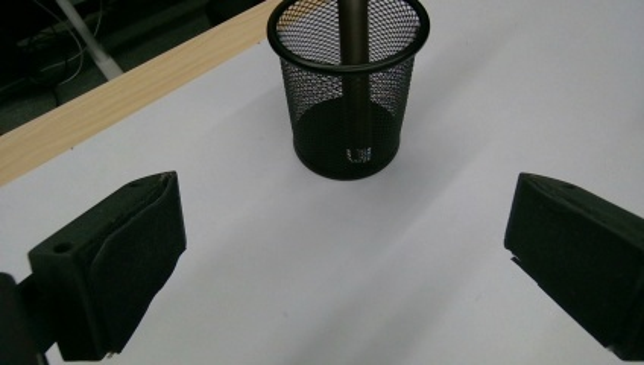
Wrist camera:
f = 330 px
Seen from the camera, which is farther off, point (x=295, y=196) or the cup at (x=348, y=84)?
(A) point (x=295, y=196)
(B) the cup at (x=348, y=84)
(A) point (x=295, y=196)
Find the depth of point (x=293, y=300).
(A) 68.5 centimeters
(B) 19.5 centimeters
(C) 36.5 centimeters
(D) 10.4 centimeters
(B) 19.5 centimeters
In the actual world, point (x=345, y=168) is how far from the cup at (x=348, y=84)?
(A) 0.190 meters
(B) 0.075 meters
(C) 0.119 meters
(B) 0.075 meters
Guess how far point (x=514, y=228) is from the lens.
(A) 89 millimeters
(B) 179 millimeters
(A) 89 millimeters
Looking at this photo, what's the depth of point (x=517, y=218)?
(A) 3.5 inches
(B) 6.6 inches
(A) 3.5 inches
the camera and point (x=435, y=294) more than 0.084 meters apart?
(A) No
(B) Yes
(B) Yes
